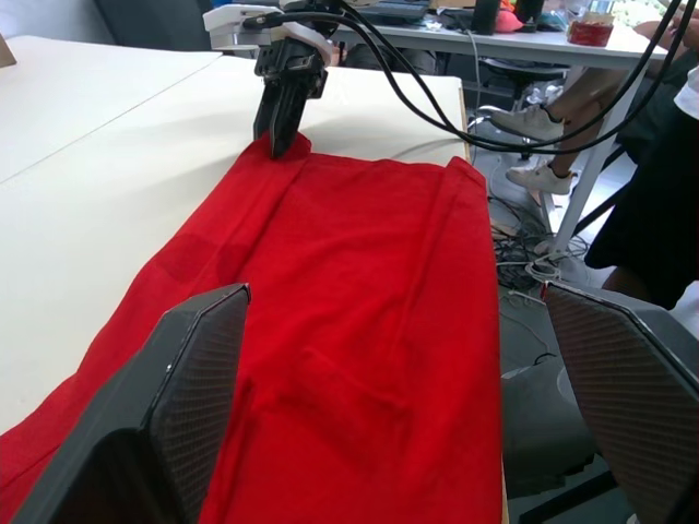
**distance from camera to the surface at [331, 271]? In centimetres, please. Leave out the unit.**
28.6

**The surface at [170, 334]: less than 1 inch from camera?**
no

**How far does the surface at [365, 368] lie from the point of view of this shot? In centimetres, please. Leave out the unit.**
22.3

